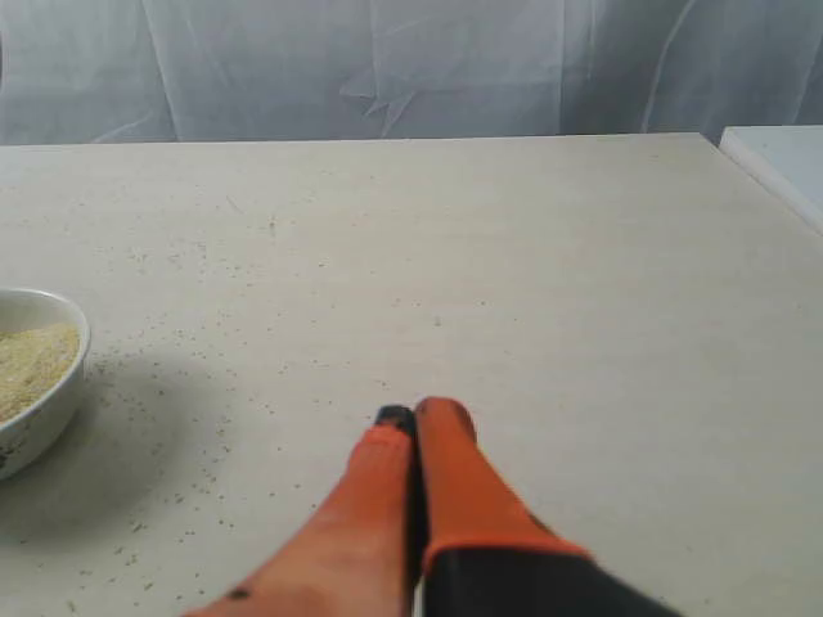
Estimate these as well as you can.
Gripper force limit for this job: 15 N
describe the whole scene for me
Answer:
A light, mostly empty tabletop fills the view, with small dark specks scattered mainly on its left side. A white bowl holding something tan and crumbly is cut off by the left edge, and orange and black gripper fingers reach in from the bottom. Grey wrinkled sheeting hangs behind the table, and part of a white surface shows at the far right.
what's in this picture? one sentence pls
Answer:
A wrist-camera view of a pale tabletop with orange and black gripper fingers at the bottom and a white bowl of yellowish, grainy material at the left edge.
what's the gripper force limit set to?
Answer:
The gripper force limit is 15 N.
Measure the sideways offset of the bowl @ column 32, row 386 from the jaws. Use a full sentence.
Answer:
Relative to the jaws, the side-to-side position of the bowl @ column 32, row 386 is 188 mm to the left.
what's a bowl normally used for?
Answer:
holding food or loose ingredients
